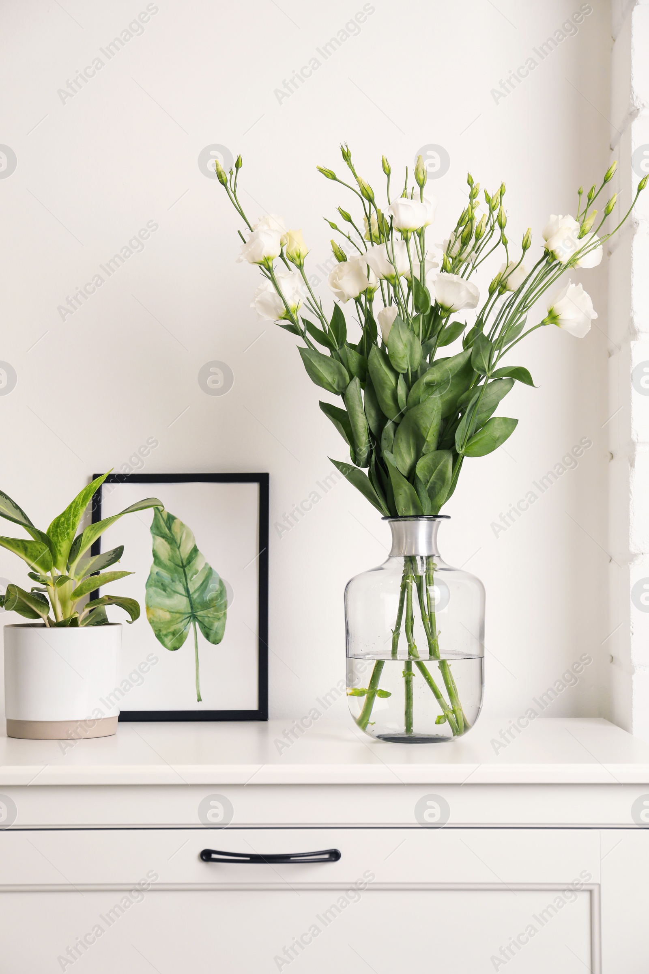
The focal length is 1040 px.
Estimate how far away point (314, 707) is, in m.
1.378
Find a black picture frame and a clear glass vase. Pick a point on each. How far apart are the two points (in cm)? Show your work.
Black picture frame: at (262, 587), depth ≈ 137.7 cm
Clear glass vase: at (415, 640), depth ≈ 118.4 cm
Offset across the image ≈ 19.1 cm
Depth offset = 137.7 - 118.4 = 19.3 cm
Total distance = √(offset across the image² + depth offset²) = √(19.1² + 19.3²) = 27.2 cm
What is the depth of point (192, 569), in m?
1.382
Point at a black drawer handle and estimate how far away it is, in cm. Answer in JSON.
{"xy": [269, 858], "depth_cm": 110.6}
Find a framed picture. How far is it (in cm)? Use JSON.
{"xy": [191, 594], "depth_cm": 138.0}
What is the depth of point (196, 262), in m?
1.427
